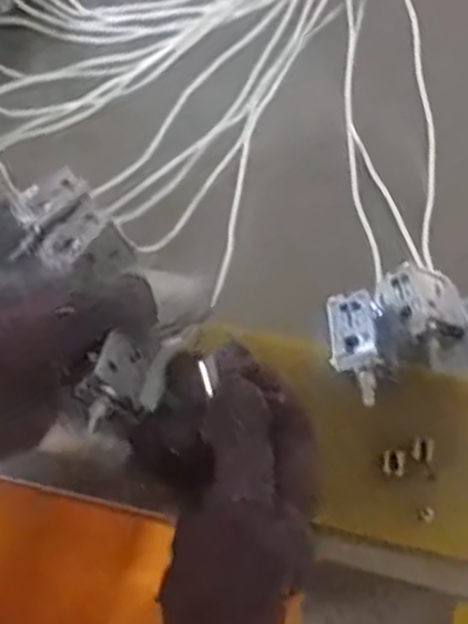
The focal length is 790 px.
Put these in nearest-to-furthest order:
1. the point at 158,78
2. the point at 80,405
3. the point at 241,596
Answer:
1. the point at 241,596
2. the point at 80,405
3. the point at 158,78

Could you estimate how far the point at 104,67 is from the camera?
527mm

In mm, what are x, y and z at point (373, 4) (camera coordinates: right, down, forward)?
(96, -209, 554)

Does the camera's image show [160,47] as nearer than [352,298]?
No

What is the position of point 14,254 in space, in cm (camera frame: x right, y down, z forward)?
(-11.7, -3.0, 43.6)

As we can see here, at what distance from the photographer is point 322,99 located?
1.831ft

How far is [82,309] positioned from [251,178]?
262 millimetres

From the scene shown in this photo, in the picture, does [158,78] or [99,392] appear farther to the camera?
[158,78]

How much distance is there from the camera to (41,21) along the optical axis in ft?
1.83

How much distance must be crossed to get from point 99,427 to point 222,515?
0.08 m

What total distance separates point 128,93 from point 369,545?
31.8 centimetres

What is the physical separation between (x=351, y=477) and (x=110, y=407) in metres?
0.13

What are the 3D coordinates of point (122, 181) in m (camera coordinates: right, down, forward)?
(-0.068, -0.079, 0.496)

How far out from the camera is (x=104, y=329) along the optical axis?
357 millimetres

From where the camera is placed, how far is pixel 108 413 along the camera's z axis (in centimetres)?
36.7

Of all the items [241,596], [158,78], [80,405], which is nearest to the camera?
[241,596]

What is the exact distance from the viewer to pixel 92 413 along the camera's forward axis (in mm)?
364

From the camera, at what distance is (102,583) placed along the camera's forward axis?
1.854ft

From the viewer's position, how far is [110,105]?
20.50 inches

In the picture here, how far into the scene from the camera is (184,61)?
20.00 inches

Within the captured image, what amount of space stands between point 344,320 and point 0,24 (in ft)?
1.10

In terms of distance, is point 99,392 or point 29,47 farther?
point 29,47

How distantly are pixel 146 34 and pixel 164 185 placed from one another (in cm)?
10.1
